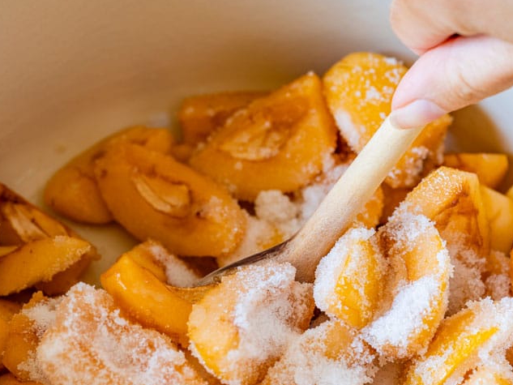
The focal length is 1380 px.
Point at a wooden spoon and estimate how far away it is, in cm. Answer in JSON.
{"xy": [337, 205], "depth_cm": 51.9}
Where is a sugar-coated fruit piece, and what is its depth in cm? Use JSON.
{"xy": [116, 365], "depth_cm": 49.2}
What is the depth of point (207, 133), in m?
0.615
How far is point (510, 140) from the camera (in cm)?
59.5
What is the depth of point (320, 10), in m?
0.604
